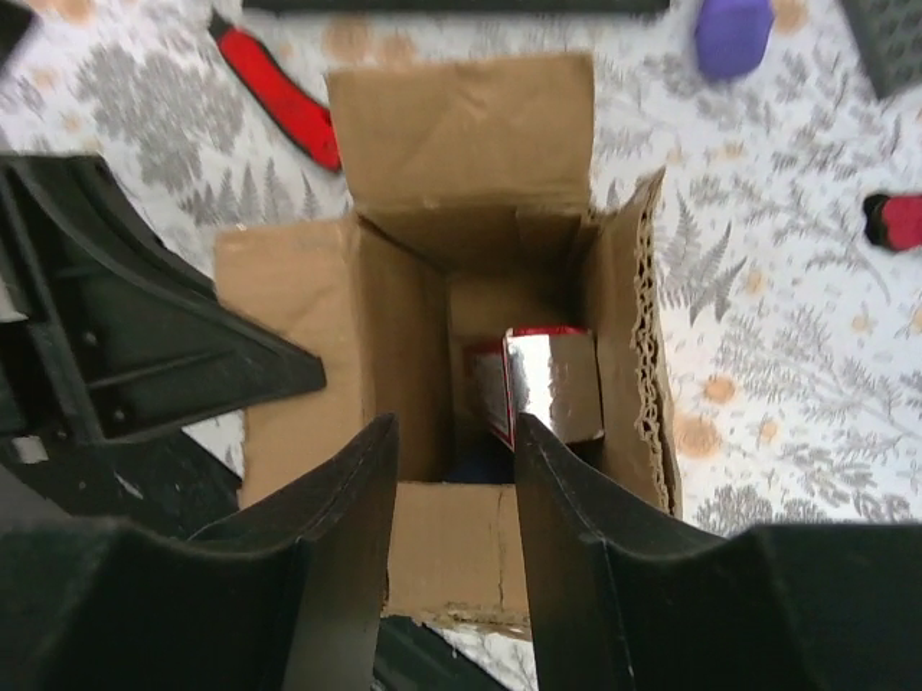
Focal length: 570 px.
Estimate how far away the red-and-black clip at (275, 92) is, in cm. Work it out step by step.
True size ~ 3.0 cm
Edges: (263, 105), (290, 78)
Size in the image = sqrt((290 - 263)**2 + (105 - 78)**2) = 38 px
Distance = focal length * true size / size in the image = 570 * 3.0 / 38 = 45.0 cm
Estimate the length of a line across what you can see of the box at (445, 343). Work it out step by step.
True size ~ 20.5 cm
Edges: (429, 64), (462, 621)
Size in the image = sqrt((462 - 429)**2 + (621 - 64)**2) = 558 px
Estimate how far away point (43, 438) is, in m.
0.181
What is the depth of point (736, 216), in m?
0.406
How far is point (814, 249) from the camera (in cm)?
40.0
